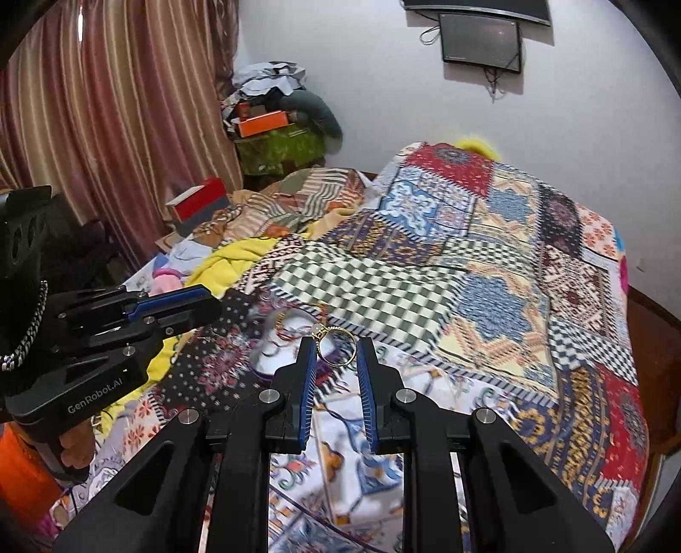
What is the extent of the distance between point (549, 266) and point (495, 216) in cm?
17.6

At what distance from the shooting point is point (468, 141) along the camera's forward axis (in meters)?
1.127

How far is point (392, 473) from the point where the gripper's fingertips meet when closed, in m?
0.173

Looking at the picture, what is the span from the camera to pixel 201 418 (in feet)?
0.210

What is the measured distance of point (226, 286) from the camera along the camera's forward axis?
0.492 metres

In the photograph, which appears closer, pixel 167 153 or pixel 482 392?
pixel 482 392

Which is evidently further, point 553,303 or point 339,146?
point 339,146

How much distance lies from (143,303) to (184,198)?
3.602ft

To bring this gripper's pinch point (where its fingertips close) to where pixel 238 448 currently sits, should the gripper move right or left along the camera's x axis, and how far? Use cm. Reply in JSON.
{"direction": "left", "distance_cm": 2.5}

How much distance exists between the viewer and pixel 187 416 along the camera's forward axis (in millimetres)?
63

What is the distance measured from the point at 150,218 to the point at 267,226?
3.685ft

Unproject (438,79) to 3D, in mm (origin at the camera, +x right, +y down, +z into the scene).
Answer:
(553, -1043, 979)

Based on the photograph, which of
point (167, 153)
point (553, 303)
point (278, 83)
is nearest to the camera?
point (553, 303)

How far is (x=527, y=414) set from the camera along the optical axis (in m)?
0.191

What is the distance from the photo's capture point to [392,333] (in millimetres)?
291

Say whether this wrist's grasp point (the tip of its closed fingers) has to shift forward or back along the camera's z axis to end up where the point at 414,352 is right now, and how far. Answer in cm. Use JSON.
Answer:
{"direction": "forward", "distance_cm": 14.1}

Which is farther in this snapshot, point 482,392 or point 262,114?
point 262,114

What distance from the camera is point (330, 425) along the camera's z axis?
0.795ft

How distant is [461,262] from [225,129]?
174.4 cm

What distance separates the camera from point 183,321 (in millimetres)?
130

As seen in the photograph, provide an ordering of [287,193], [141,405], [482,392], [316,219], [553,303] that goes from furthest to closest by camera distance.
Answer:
[287,193] → [316,219] → [553,303] → [141,405] → [482,392]

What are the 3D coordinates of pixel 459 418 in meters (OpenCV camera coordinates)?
(0.040, 0.043, 0.068)

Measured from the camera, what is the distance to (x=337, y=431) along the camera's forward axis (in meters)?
0.236

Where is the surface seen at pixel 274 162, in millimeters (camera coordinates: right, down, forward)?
(-347, -720, 1461)

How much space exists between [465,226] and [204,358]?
578 millimetres

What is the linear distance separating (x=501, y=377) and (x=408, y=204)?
430 millimetres

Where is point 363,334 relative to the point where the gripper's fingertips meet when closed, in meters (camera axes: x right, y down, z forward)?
(0.036, 0.026, 0.178)
